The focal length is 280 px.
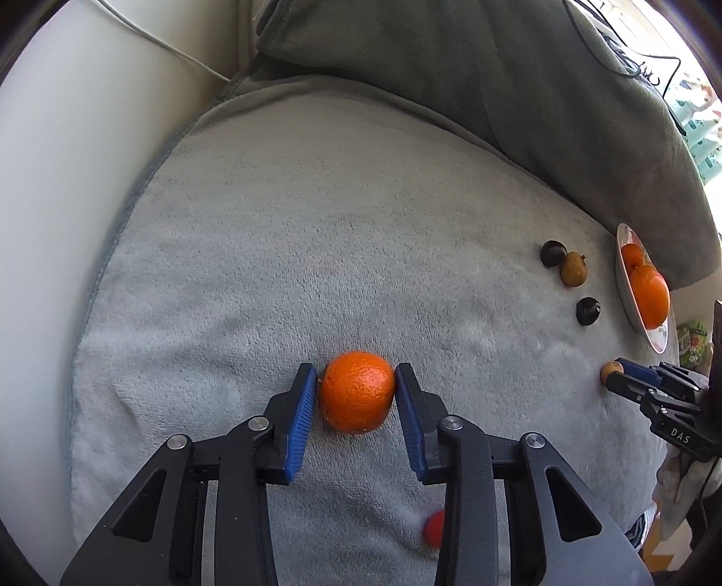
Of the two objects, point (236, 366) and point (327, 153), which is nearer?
point (236, 366)

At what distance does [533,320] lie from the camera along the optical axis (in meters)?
0.17

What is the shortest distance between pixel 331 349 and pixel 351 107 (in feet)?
0.68

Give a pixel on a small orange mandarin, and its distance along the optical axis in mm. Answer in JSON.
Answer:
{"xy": [357, 392], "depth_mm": 103}

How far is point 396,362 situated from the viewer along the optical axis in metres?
0.14

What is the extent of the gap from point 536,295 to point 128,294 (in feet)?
0.89

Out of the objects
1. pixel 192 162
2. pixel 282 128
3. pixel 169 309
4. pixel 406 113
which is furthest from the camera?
pixel 406 113

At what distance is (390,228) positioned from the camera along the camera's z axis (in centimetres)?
16.7

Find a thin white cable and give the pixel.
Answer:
(172,50)

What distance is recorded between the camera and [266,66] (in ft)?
0.59

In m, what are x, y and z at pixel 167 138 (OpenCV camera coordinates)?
(-0.146, -0.125, 0.153)

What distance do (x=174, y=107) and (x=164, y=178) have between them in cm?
6.5

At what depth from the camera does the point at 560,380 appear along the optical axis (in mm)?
159

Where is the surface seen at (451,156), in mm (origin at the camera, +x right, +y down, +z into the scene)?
(83, -123, 209)

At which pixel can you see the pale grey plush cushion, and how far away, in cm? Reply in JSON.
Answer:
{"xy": [316, 235], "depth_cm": 15.5}

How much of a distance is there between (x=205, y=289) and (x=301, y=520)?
0.416 feet

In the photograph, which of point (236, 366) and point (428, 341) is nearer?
point (236, 366)

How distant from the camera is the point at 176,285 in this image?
0.13m

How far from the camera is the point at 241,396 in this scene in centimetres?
11.7

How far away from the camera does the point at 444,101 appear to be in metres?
0.20
